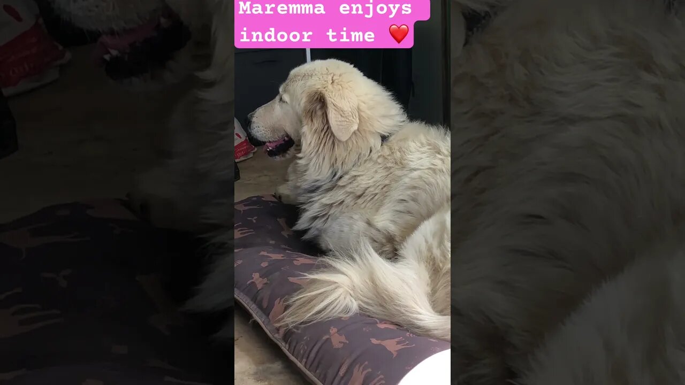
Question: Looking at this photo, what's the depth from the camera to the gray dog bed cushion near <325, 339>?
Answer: approximately 98.7 cm

